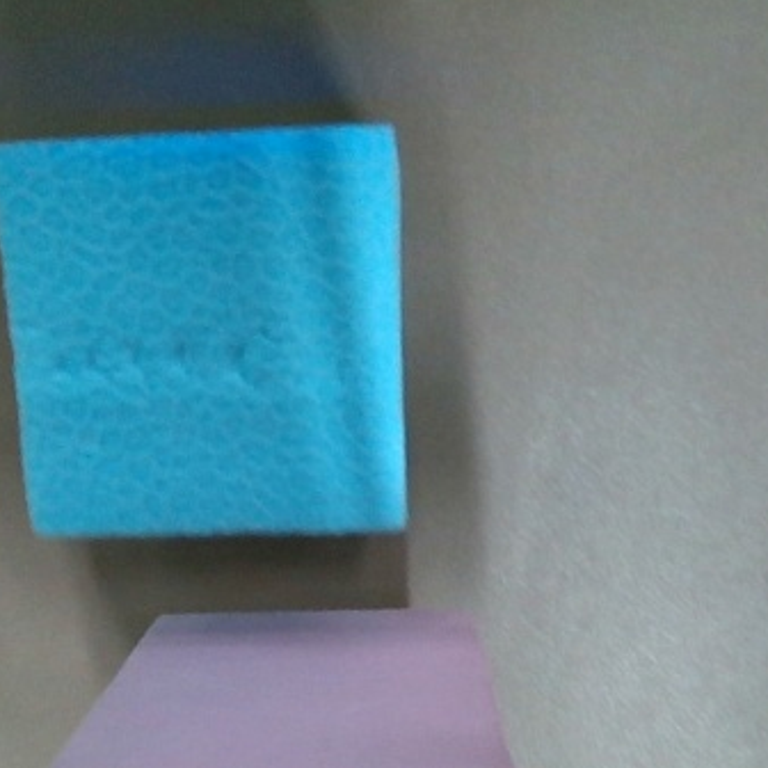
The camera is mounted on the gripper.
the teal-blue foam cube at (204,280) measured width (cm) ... 6
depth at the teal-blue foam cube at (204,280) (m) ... 0.14
